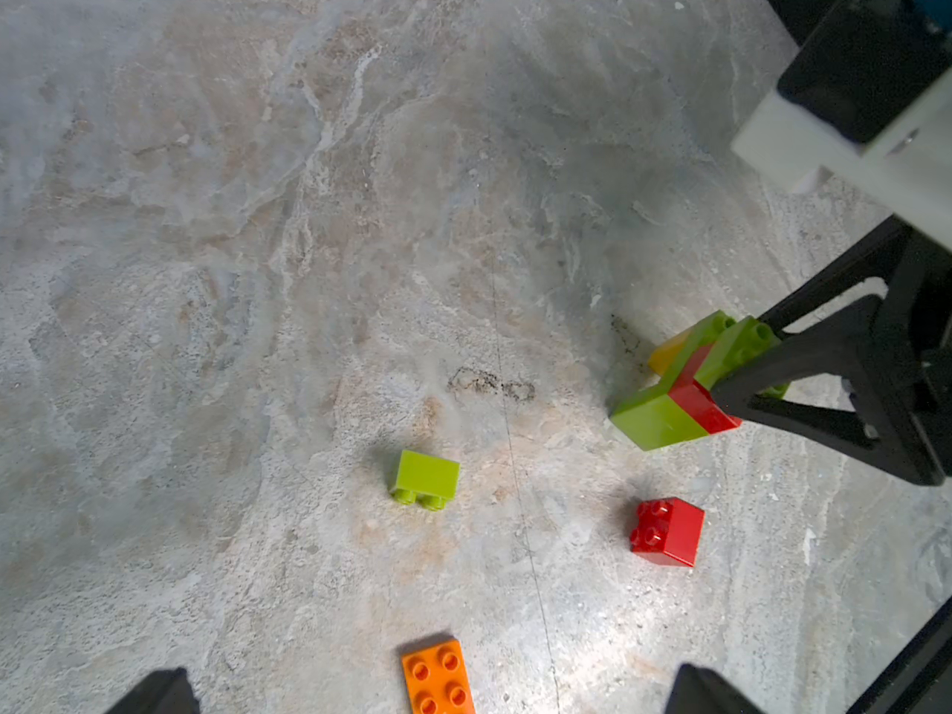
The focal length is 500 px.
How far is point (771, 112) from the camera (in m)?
0.161
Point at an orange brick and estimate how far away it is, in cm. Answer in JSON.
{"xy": [439, 689], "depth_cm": 25.9}
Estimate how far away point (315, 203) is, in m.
0.315
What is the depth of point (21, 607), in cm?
24.1
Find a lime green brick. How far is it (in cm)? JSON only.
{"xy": [424, 482], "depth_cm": 25.9}
